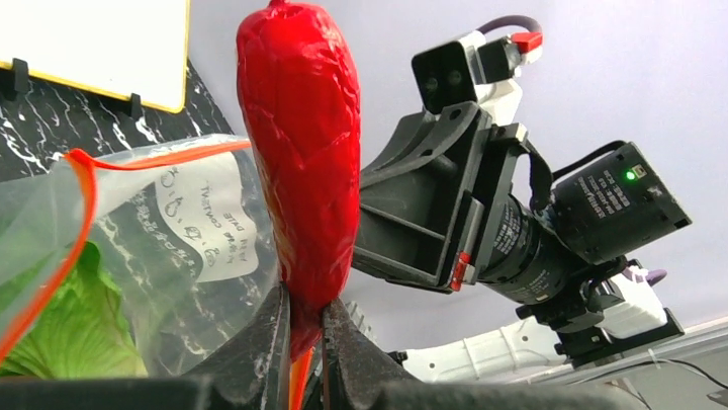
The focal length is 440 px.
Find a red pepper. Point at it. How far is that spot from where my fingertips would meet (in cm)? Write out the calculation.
Where the fingertips would meet: at (306, 302), depth: about 14.9 cm
Red pepper: at (297, 85), depth: about 8.3 cm
Ahead = object depth - fingertip depth = 8.3 - 14.9 = -6.6 cm
Right of the fingertips: about -0.1 cm
Down from the fingertips: about -5.0 cm
Total distance = sqrt(ahead^2 + right^2 + down^2) = sqrt((-6.6)^2 + (-0.1)^2 + (-5.0)^2) = 8.3 cm
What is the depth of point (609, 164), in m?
0.246
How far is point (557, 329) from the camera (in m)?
0.328
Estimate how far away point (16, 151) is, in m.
0.413
